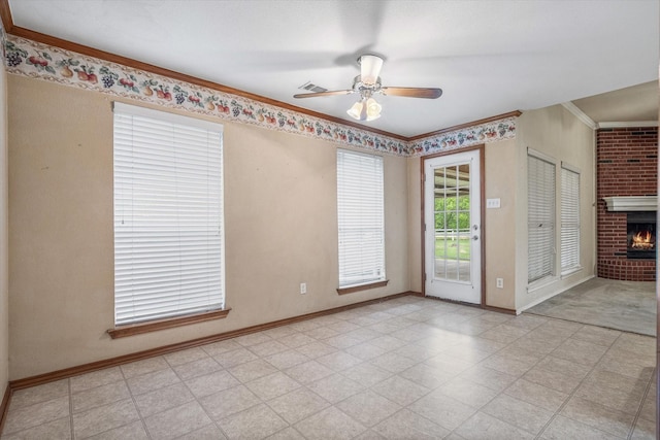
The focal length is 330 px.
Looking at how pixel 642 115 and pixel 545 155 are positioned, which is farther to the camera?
pixel 642 115

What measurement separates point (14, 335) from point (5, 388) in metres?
0.33

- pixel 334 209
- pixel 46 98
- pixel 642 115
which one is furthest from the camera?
pixel 642 115

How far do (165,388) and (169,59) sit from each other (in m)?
2.48

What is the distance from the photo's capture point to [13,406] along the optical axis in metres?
2.03

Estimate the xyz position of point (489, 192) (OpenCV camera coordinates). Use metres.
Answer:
(2.01, -0.35, 4.18)

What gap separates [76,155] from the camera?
2445mm

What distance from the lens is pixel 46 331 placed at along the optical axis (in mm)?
2318

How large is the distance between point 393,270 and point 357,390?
276cm

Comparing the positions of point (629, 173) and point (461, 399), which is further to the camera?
point (629, 173)

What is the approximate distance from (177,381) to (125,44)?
2475 millimetres

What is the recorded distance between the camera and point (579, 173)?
5590mm

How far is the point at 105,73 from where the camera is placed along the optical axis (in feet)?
8.50

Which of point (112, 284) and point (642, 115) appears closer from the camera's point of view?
point (112, 284)

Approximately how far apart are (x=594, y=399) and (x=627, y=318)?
230cm

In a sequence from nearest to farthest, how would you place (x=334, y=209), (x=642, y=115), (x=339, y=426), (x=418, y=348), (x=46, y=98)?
1. (x=339, y=426)
2. (x=46, y=98)
3. (x=418, y=348)
4. (x=334, y=209)
5. (x=642, y=115)

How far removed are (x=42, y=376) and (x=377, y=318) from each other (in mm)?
2977

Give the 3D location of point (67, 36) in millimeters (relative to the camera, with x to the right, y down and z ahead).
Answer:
(-1843, -1289, 2324)

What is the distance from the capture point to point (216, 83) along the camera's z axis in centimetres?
313

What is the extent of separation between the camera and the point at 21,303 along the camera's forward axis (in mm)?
2234

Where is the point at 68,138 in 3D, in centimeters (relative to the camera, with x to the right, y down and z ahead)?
(-191, -59, 242)

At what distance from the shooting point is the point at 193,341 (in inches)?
117

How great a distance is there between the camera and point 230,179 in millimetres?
3229
